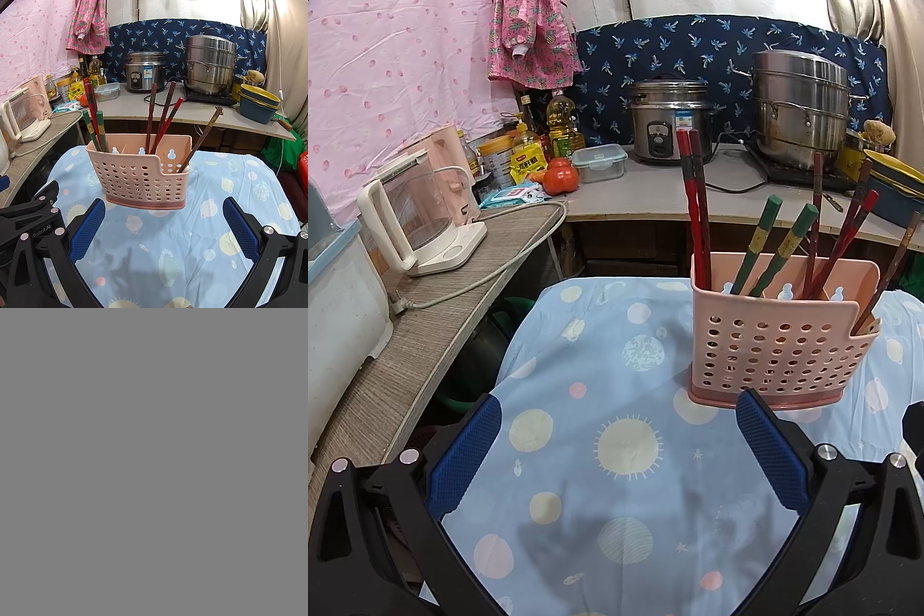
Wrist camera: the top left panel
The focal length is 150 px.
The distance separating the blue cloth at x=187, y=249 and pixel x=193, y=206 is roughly 3.9 inches.
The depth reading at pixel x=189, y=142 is 10.1 inches.
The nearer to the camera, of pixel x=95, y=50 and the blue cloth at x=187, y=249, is the blue cloth at x=187, y=249.
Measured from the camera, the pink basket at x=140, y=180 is 10.0 inches away.
